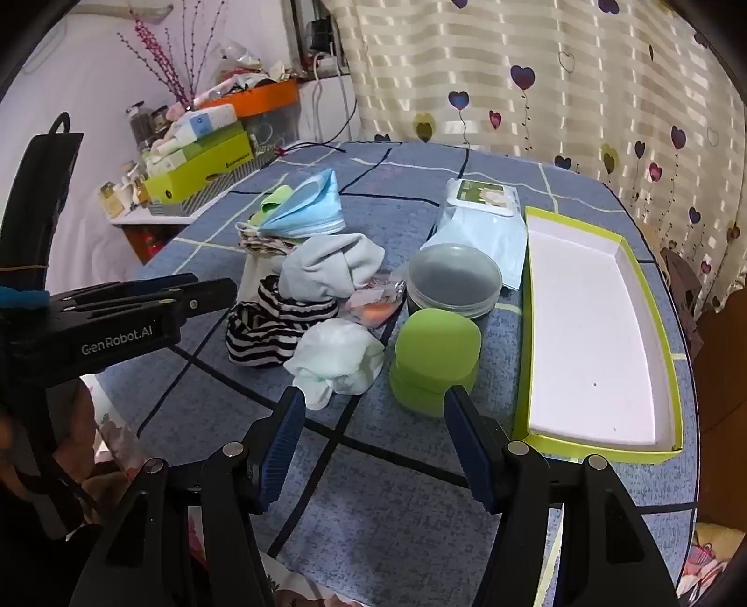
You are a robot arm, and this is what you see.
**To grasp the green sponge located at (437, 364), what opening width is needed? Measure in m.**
approx. 0.05 m

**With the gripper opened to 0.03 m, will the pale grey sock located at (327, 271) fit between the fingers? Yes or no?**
no

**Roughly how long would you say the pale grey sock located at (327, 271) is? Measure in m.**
approx. 0.08 m

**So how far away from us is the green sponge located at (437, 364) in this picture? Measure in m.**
approx. 0.15 m

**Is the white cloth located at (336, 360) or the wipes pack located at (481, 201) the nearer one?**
the white cloth

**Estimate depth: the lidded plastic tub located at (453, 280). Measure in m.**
approx. 0.20 m

